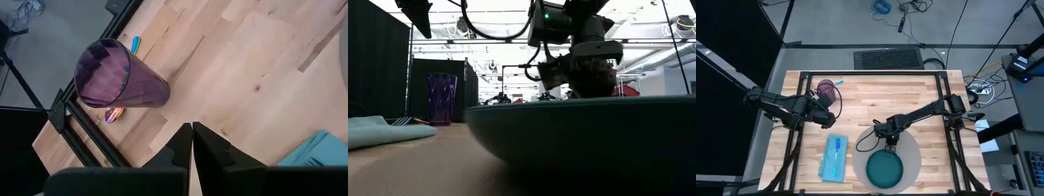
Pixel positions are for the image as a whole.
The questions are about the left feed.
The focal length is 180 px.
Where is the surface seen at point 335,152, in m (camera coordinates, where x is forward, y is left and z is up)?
(0.249, -0.228, -0.075)

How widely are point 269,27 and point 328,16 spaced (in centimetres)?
8.4

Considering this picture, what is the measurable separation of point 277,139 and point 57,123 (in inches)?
18.94

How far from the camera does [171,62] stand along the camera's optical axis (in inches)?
14.51

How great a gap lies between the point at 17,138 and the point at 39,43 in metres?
1.131

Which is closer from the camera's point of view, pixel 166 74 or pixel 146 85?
pixel 146 85

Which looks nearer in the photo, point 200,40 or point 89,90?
point 89,90

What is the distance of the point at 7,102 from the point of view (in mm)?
1997

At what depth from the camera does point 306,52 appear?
284mm

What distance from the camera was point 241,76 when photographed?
1.033 feet

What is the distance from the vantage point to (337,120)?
25.9 cm

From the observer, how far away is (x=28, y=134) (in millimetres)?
1415

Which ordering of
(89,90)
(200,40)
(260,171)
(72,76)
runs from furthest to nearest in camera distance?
(72,76) > (200,40) > (89,90) > (260,171)

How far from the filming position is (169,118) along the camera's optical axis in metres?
0.355

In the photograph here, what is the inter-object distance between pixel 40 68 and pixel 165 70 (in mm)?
2084

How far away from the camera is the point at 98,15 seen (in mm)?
1635

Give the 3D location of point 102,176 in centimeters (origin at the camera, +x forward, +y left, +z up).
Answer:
(3.4, 1.4, -1.5)
